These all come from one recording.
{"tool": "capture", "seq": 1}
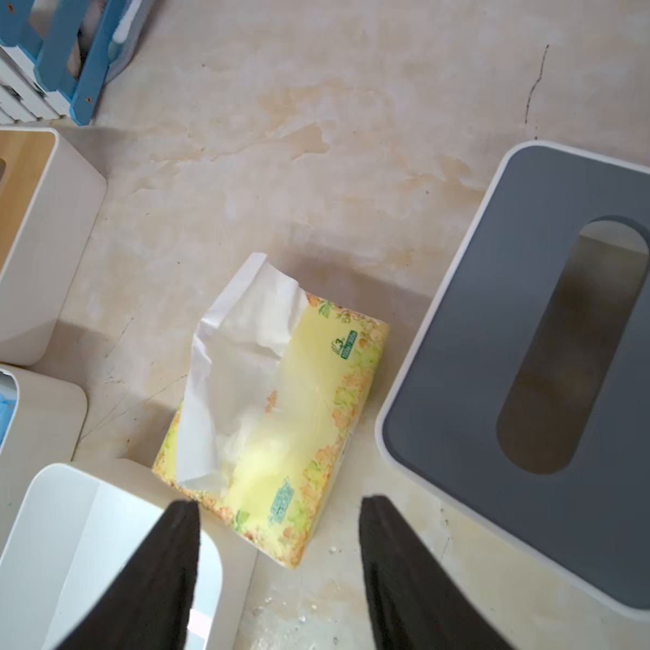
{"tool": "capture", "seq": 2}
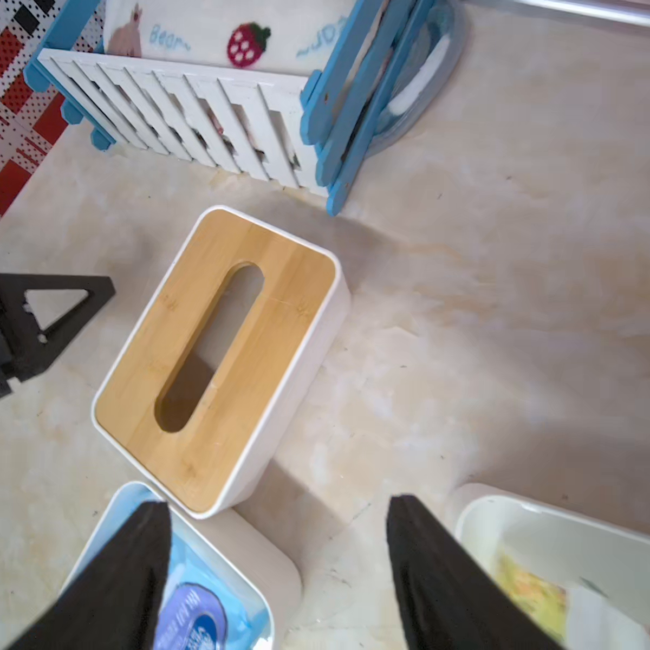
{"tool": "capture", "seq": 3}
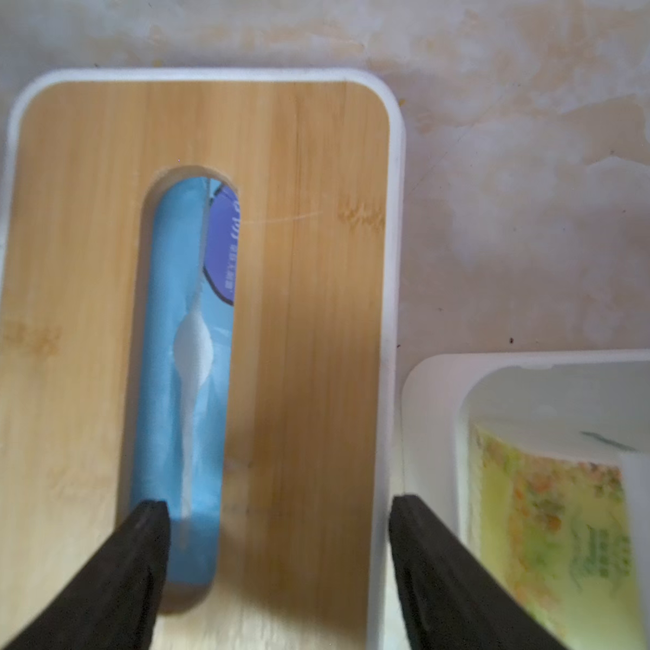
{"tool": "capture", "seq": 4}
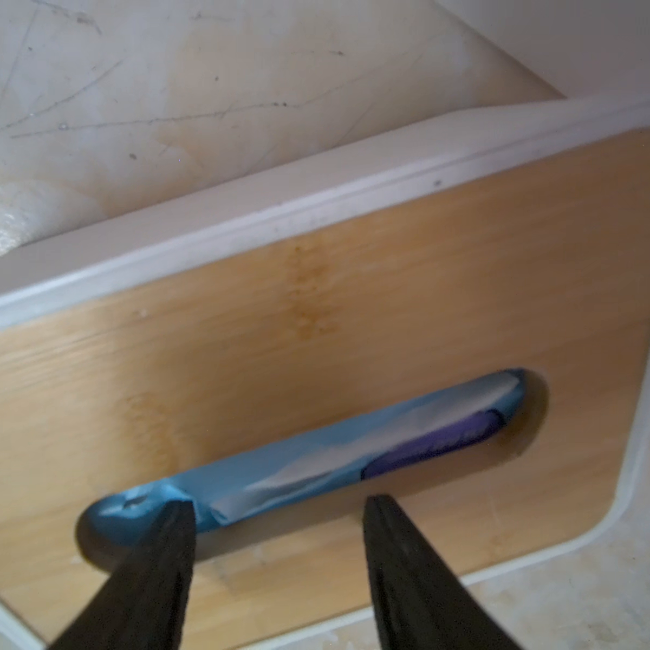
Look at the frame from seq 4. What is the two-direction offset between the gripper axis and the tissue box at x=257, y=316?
0.4 cm left, 5.7 cm up.

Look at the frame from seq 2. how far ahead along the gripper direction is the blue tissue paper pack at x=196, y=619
4.8 cm.

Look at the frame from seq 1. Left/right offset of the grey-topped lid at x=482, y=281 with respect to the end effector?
10.0 cm right.

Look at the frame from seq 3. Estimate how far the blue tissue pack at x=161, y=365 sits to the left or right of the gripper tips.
3.6 cm left.

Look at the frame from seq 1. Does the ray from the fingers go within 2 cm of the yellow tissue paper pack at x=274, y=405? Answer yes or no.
No.

